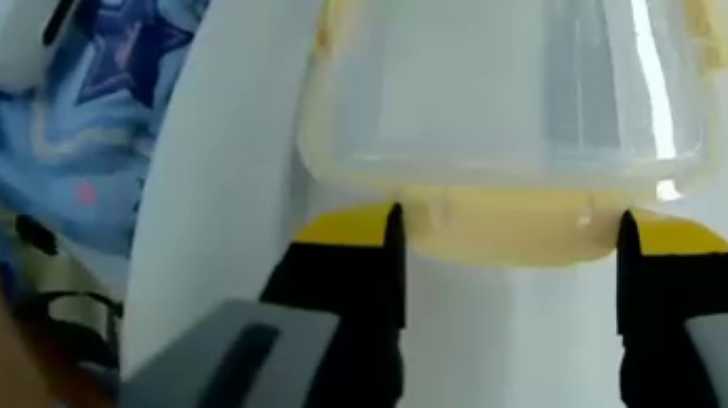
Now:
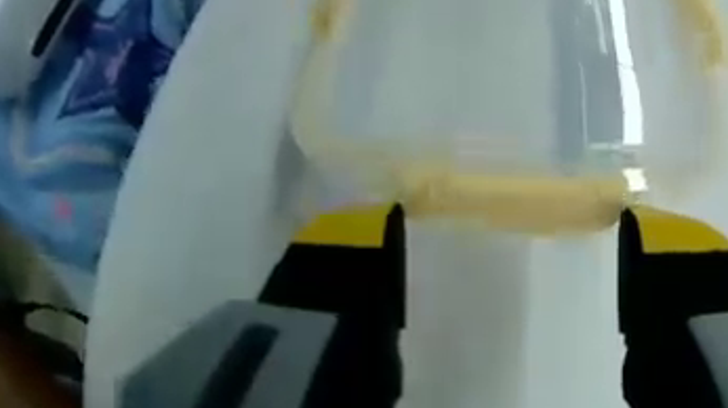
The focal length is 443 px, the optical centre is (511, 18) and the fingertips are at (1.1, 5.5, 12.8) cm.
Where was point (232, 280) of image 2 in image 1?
[250, 274]
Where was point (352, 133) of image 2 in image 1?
[355, 148]
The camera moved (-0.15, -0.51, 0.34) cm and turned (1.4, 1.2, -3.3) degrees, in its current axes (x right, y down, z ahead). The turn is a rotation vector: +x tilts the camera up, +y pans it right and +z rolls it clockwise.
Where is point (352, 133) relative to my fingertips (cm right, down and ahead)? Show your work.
In image 1: (355, 148)
Lens distortion: too large to triangulate
Estimated depth ≈ 17.2 cm
Right of the camera ≈ -6.7 cm
Down from the camera ≈ 4.8 cm
From the fingertips = (right, down, depth) - fingertips = (-6.7, 4.8, 17.2) - (1.1, 5.5, 12.8) = (-7.8, -0.7, 4.4) cm
If I closed now, would that point be between the fingertips? no
